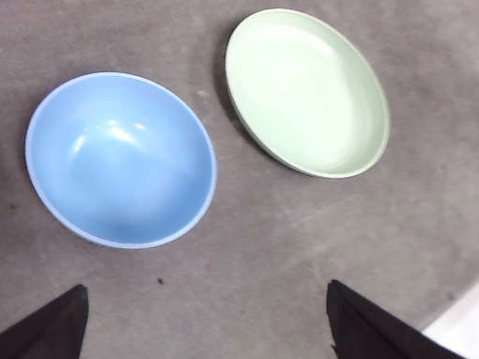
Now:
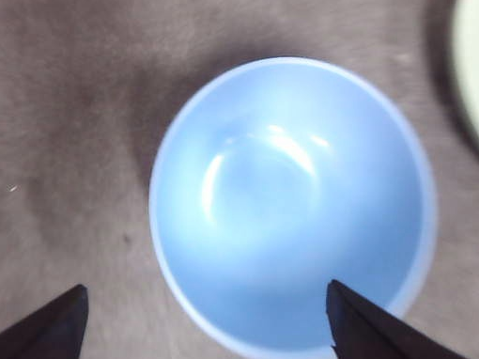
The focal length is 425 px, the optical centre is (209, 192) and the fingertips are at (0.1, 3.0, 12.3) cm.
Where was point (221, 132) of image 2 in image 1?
[74, 125]
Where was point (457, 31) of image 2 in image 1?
[227, 73]
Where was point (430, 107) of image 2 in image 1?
[223, 121]
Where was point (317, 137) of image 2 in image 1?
[142, 128]
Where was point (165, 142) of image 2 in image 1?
[31, 126]
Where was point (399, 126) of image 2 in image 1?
[189, 114]
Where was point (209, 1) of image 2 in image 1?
[67, 56]
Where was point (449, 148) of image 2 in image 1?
[240, 146]
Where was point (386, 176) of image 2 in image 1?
[189, 148]
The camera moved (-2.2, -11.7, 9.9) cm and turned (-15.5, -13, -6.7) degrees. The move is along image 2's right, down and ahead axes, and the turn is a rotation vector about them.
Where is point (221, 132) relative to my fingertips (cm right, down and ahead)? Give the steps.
Match in image 1: (74, 125)
Lens distortion: small
Corrected for the turn = (74, 125) rotated by (15.5, 13, 6.7) degrees = (184, -6)
Shift in y = -6 - 132 = -138 px
Pixels from centre = -6 - 192 = -198 px
Depth = (focal length * move down - pixels from centre * move ahead) / shift = (425 * (-11.7) - (-198) * 9.9) / (-138) = (-4972.5 - (-1960.2)) / (-138) = -3012.3 / (-138) = 21.8 cm
Right of the camera = (x - centre x) * depth / focal length = (221 - 209) * 21.8 / 425 = 0.6 cm
Down from the camera = (y - centre y) * depth / focal length = (132 - 192) * 21.8 / 425 = -3.1 cm
From the fingertips = (right, down, depth) - fingertips = (0.6, -3.1, 21.8) - (0.1, 3.0, 12.3) = (0.5, -6.1, 9.5) cm
Is that point where the fingertips would close? no
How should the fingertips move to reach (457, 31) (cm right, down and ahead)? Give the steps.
Match in image 1: (227, 73)
Lens distortion: small
Corrected for the turn = (227, 73) rotated by (15.5, 13, 6.7) degrees = (360, -64)
Shift in x = 360 - 457 = -97 px
Pixels from centre = 360 - 209 = 151 px
Depth = (focal length * move right - pixels from centre * move ahead) / shift = (425 * (-2.2) - 151 * 9.9) / (-97) = (-935 - 1494.9) / (-97) = -2429.9 / (-97) = 25.1 cm
Right of the camera = (x - centre x) * depth / focal length = (457 - 209) * 25.1 / 425 = 14.6 cm
Down from the camera = (y - centre y) * depth / focal length = (31 - 192) * 25.1 / 425 = -9.5 cm
From the fingertips = (right, down, depth) - fingertips = (14.6, -9.5, 25.1) - (0.1, 3.0, 12.3) = (14.5, -12.5, 12.8) cm
Is that point where the fingertips would close? no
